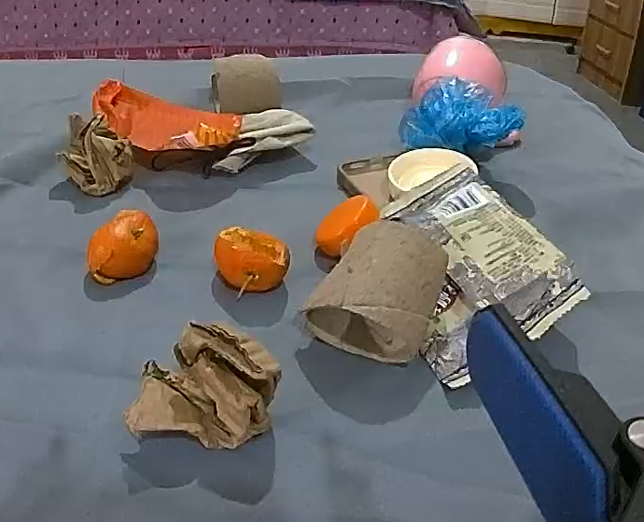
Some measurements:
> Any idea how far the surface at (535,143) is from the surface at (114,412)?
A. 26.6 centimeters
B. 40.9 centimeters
B.
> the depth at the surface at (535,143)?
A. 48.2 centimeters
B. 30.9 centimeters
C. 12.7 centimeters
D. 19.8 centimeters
A.
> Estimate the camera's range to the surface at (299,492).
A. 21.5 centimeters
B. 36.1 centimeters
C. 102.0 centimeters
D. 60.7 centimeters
A.
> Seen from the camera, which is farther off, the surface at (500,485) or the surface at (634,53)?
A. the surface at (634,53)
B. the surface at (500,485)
A.
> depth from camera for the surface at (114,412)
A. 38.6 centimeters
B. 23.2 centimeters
B.
